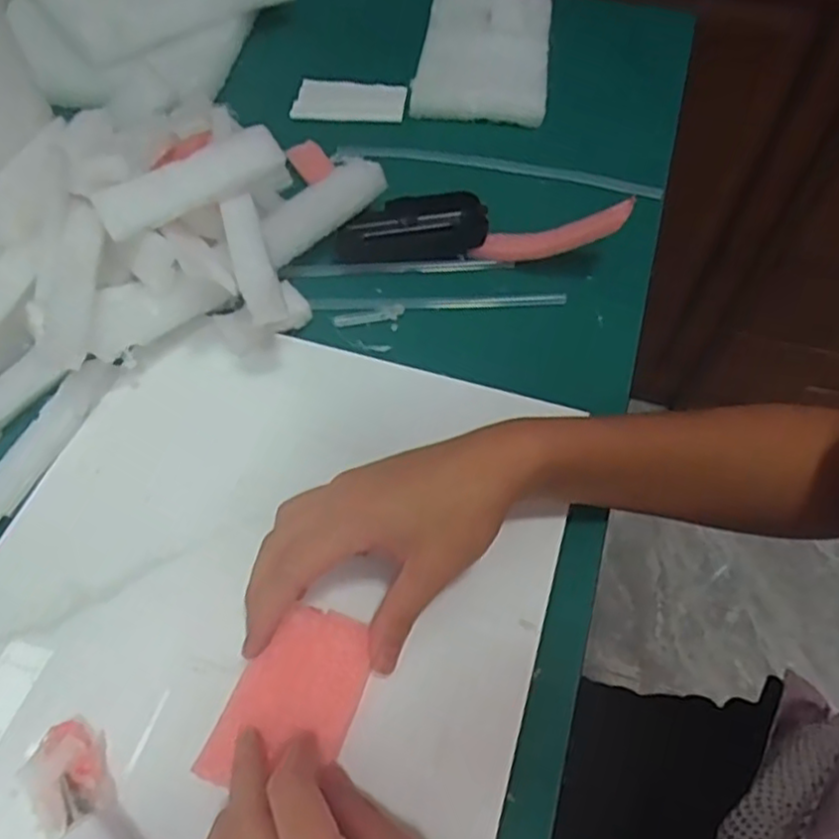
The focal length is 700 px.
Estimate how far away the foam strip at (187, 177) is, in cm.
42.7
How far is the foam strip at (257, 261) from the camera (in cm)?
42.1
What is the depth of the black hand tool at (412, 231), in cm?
52.2
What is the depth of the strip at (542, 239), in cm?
49.3
